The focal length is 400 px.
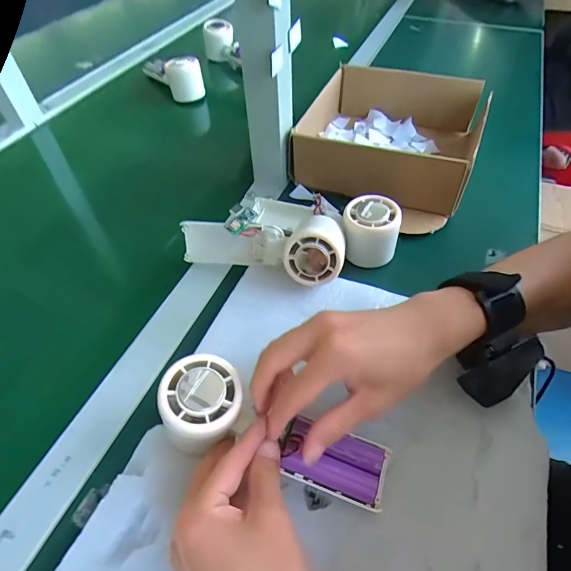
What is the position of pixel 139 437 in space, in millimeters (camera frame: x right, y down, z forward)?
(-114, 119, 309)

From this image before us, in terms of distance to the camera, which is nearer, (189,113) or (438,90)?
(438,90)

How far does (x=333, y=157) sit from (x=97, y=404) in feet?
1.128

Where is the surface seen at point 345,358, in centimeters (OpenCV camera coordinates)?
(3.5, 4.3, 23.5)

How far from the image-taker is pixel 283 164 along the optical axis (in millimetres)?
480

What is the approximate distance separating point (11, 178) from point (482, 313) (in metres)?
0.696

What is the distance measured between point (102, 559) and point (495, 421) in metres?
0.288

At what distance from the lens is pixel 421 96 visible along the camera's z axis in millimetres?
588

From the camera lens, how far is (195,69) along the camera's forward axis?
64.7cm

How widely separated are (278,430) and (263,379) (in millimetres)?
35

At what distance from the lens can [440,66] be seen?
1129mm

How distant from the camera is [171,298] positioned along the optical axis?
0.409 metres

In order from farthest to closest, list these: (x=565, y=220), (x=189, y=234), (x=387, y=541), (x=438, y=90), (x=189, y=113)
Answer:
(x=565, y=220)
(x=189, y=113)
(x=438, y=90)
(x=189, y=234)
(x=387, y=541)

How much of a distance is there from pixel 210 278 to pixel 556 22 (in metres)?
1.347

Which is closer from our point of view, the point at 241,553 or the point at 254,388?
the point at 241,553

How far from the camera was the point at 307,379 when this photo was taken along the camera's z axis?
247mm

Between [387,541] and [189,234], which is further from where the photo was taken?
[189,234]

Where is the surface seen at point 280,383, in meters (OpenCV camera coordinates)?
(-0.004, 0.065, 0.261)

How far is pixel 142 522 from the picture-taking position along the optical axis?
265 millimetres

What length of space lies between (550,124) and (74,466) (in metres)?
1.349

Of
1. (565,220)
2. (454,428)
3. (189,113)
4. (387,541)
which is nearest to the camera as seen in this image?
(387,541)

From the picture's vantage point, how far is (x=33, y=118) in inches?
24.90

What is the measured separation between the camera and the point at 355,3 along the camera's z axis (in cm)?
221.2
